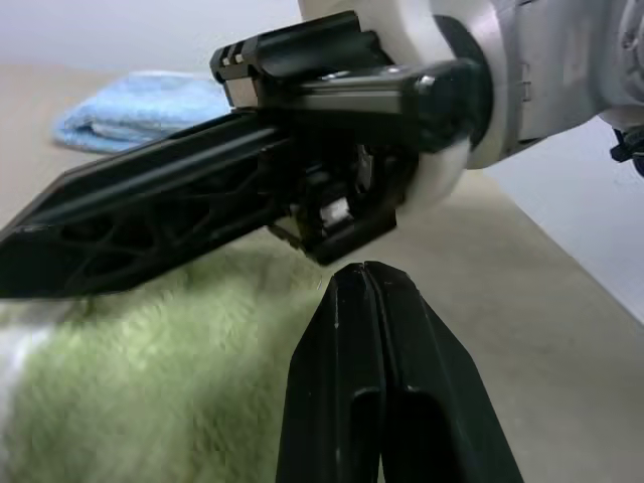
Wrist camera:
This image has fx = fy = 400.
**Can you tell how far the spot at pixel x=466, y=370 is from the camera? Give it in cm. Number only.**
6.4

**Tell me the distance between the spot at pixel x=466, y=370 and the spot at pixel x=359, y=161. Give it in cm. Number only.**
5.8

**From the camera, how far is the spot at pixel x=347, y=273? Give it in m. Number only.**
0.092

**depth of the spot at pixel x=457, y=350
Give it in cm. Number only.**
6.8

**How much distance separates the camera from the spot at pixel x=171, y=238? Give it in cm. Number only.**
8.8

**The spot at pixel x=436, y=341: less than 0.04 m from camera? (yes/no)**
no

